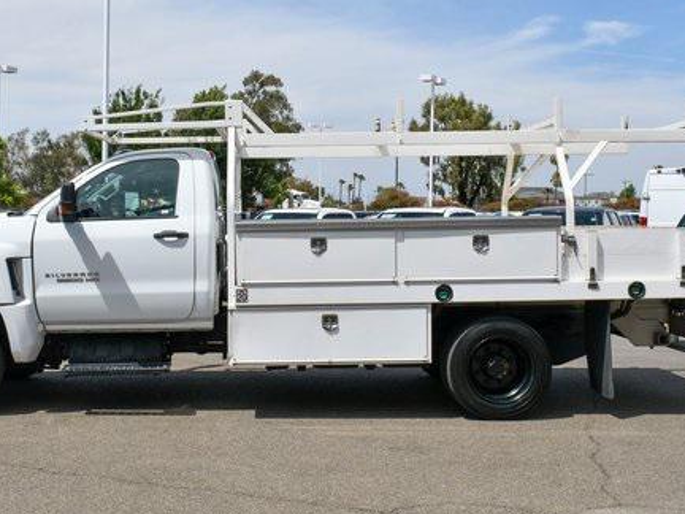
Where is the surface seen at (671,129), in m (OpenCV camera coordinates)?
(2.83, -1.10, 8.89)

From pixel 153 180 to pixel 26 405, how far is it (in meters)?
2.36

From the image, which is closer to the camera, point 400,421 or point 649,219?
point 400,421

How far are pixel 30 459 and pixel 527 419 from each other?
3946mm

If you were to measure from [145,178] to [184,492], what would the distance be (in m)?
3.11

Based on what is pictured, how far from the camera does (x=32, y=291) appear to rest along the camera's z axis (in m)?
8.13

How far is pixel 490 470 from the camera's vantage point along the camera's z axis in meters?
6.79

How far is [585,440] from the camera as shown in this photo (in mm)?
7708

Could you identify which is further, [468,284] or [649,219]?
[649,219]

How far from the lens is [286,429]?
7.99 metres

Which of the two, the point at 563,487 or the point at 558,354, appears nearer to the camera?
the point at 563,487

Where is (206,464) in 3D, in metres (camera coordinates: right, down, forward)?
(-0.92, 1.41, 6.85)

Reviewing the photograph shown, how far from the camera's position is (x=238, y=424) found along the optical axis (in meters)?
8.13

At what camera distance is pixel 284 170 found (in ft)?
102

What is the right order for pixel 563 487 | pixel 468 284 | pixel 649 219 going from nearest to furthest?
pixel 563 487 < pixel 468 284 < pixel 649 219

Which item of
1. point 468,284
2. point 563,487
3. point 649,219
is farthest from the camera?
point 649,219

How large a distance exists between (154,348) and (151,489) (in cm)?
235

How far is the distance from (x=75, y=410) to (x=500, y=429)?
11.8 ft

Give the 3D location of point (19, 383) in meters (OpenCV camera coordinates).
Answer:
(-3.20, 1.25, 9.93)

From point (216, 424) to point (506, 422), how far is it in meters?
2.34

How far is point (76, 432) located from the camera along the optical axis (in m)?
7.80

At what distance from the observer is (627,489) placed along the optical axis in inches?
251

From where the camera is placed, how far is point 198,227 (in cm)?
821
